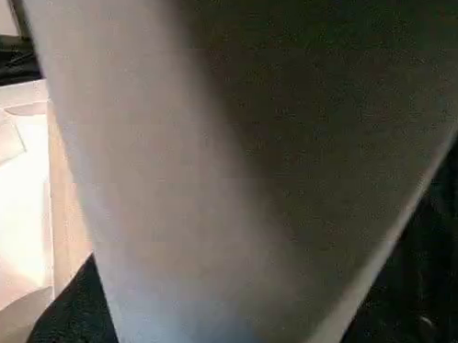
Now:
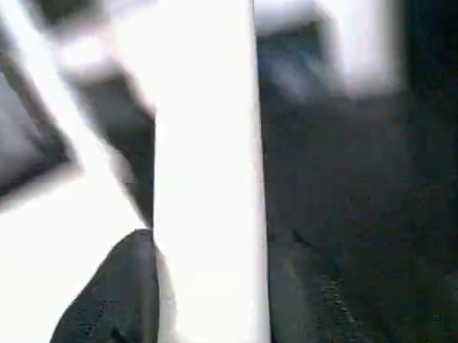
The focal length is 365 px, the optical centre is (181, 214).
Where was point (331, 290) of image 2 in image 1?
on the gripper
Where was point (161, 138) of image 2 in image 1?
moved
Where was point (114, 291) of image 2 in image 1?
on the gripper
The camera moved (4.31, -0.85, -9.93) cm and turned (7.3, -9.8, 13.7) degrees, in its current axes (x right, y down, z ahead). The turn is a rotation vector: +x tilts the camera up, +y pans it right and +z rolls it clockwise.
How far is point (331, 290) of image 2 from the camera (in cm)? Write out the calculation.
In image 1: it moves with the camera, so can't triangulate
Depth by eye: about 7.7 cm
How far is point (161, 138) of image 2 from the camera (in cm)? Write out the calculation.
In image 1: it moved, so can't triangulate
Depth by eye: about 10.4 cm
